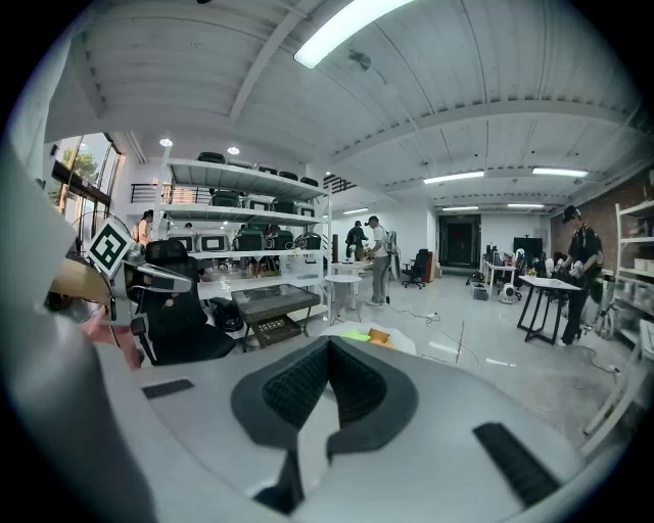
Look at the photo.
Input: Tell me if the point at x=430, y=313 is farther away than the point at x=382, y=304. (yes/no)
Output: No
Input: What distance separates the point at x=232, y=210 from the camera? Use a full sentence.
Output: The scene depth at the point at x=232, y=210 is 4.2 ft.
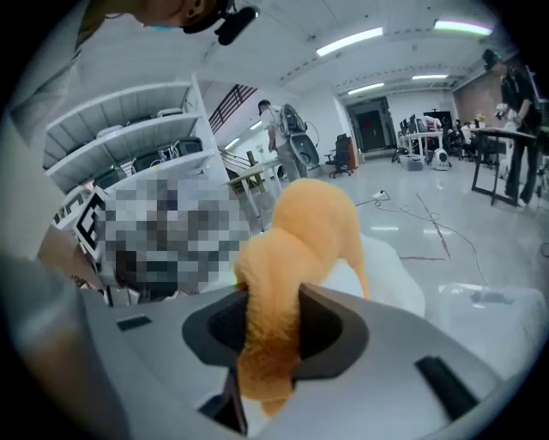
Input: Tell me if the point at x=253, y=162 is farther away than the point at x=322, y=299. (yes/no)
Output: Yes
Input: What distance separates the point at x=262, y=209 from the camera? Use a full sentence.
Output: The scene depth at the point at x=262, y=209 is 8.0 ft.
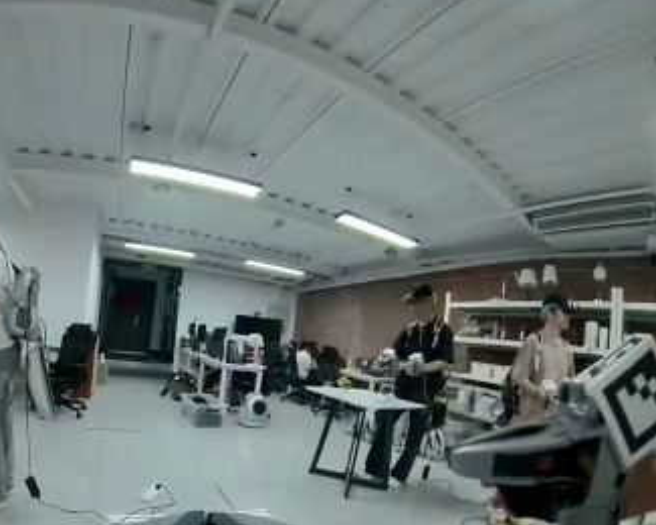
Input: Tell me if the point at x=378, y=269 is farther away than the point at x=45, y=239. (yes/no)
Output: Yes
Input: What distance separates the point at x=251, y=277 from the camera? Use a full sentence.
Output: The scene depth at the point at x=251, y=277 is 18.4 ft.
